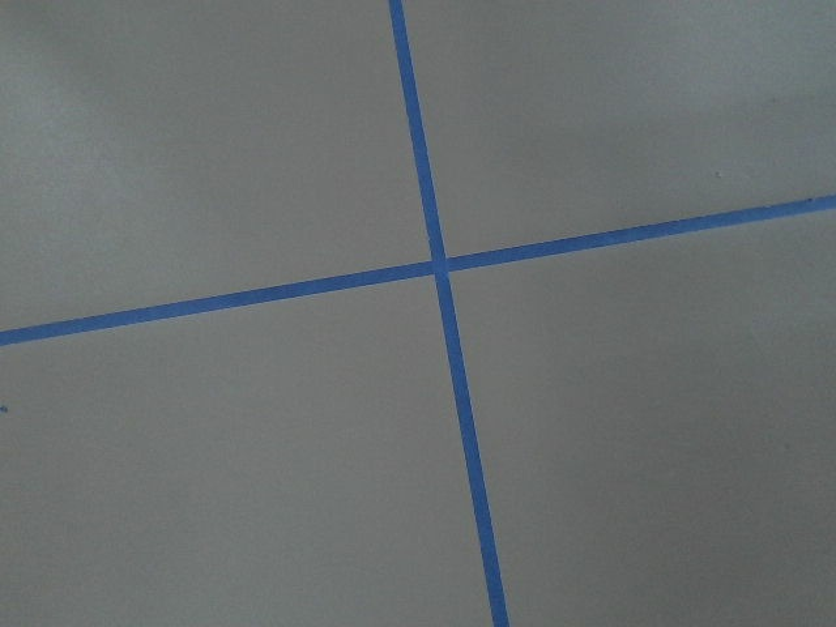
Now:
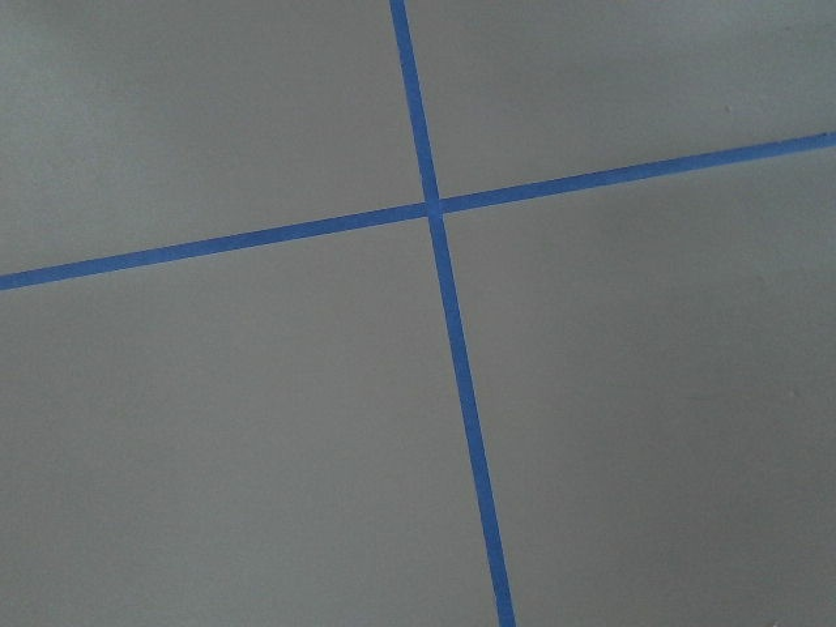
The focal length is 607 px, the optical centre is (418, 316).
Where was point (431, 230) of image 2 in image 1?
[437, 287]
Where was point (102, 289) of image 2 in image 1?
[127, 340]
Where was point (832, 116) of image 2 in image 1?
[818, 183]
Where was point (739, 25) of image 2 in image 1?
[729, 97]
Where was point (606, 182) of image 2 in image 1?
[603, 243]
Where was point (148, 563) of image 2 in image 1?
[163, 604]
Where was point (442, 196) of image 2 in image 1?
[448, 256]
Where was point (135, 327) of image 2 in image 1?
[157, 376]
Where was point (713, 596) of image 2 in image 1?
out of view
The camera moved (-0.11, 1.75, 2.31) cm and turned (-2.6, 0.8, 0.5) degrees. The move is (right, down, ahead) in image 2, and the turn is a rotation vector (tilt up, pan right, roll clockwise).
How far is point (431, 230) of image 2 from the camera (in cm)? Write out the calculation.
Match in image 1: (437, 287)
Lens distortion: small
Corrected for the turn = (437, 287) rotated by (2.6, -0.8, -0.5) degrees = (428, 259)
Shift in y = 259 − 230 = 29 px
Pixels from centre = 259 − 316 = -57 px
Depth = (focal length × move down − pixels from centre × move ahead) ÷ shift = (607 × 1.75 − (-57) × 2.31) ÷ 29 = (1062.25 − (-131.67)) ÷ 29 = 1193.92 ÷ 29 = 41.2 cm
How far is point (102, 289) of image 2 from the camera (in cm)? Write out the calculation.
Match in image 1: (127, 340)
Lens distortion: small
Corrected for the turn = (127, 340) rotated by (2.6, -0.8, -0.5) degrees = (117, 315)
Shift in y = 315 − 289 = 26 px
Pixels from centre = 315 − 316 = -1 px
Depth = (focal length × move down − pixels from centre × move ahead) ÷ shift = (607 × 1.75 − (-1) × 2.31) ÷ 26 = (1062.25 − (-2.31)) ÷ 26 = 1064.56 ÷ 26 = 40.9 cm
